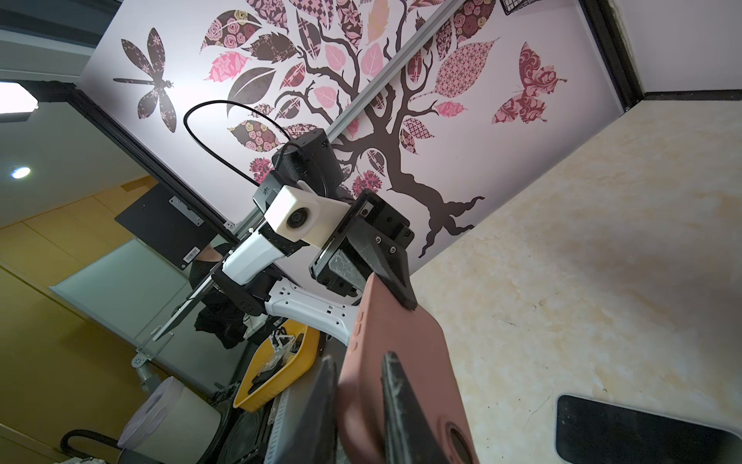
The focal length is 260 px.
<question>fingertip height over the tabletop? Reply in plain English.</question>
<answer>The tips are 0.377 meters up.</answer>
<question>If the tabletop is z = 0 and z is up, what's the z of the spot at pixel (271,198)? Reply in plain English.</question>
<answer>Its height is 0.434 meters.</answer>
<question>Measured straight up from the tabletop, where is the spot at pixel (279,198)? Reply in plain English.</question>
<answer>Its height is 0.430 meters.</answer>
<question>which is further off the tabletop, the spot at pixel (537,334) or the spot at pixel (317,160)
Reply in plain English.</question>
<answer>It's the spot at pixel (317,160).</answer>
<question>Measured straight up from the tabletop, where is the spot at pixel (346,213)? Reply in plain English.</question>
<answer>Its height is 0.374 meters.</answer>
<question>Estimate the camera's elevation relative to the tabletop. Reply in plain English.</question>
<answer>It's 0.441 meters up.</answer>
